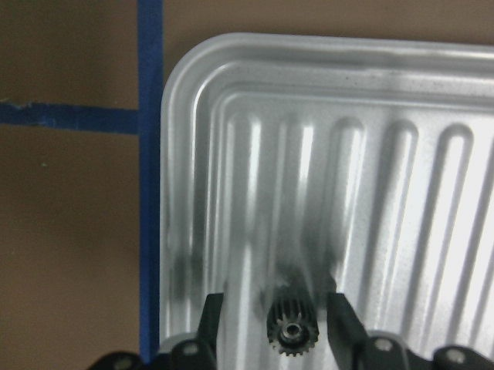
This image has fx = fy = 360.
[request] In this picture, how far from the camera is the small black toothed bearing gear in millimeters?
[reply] Along the camera's viewing axis, the small black toothed bearing gear is 146 mm out.
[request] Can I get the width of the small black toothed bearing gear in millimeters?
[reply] Side to side, the width of the small black toothed bearing gear is about 21 mm.
